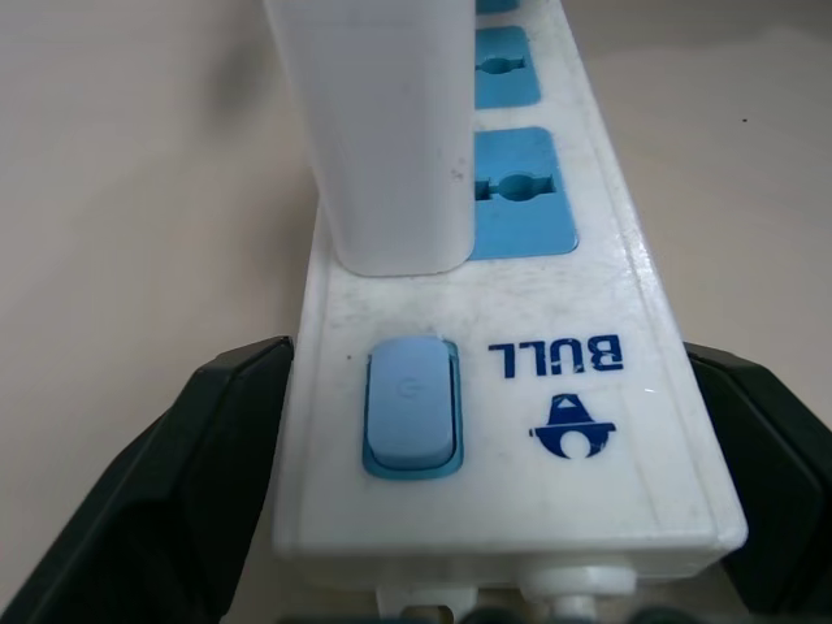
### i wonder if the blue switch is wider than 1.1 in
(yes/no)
no

